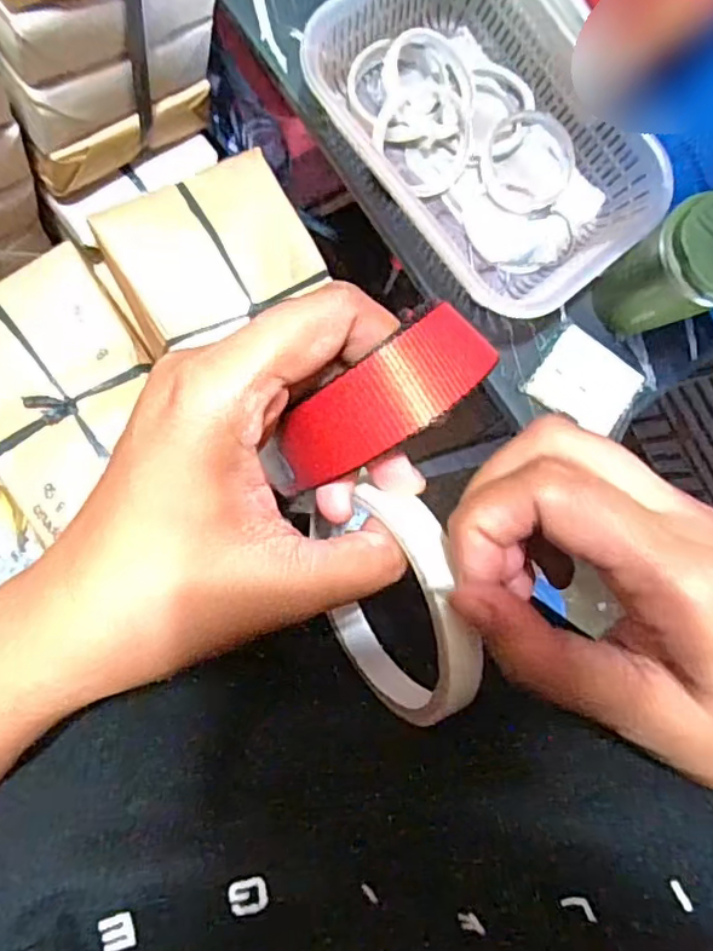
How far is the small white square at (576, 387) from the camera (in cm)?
62.3
